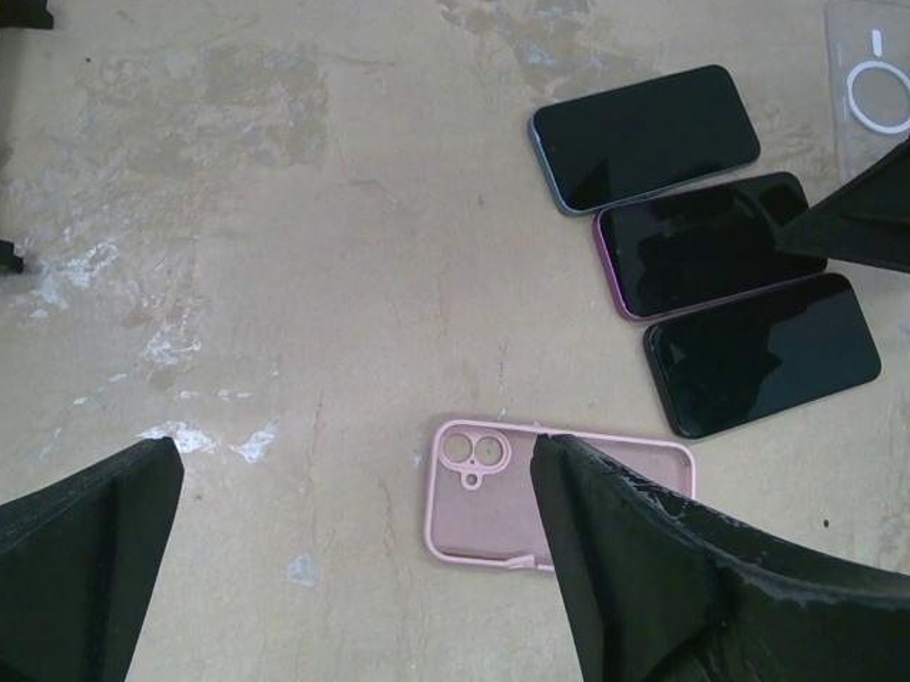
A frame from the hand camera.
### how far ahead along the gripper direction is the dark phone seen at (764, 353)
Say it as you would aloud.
Sixteen centimetres

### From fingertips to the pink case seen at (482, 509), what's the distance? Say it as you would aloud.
Twenty-one centimetres

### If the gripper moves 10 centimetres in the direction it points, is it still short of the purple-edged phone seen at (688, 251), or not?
Yep

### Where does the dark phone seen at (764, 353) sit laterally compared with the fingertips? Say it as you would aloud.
Right by twenty-three centimetres

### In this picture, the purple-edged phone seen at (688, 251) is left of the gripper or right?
Right

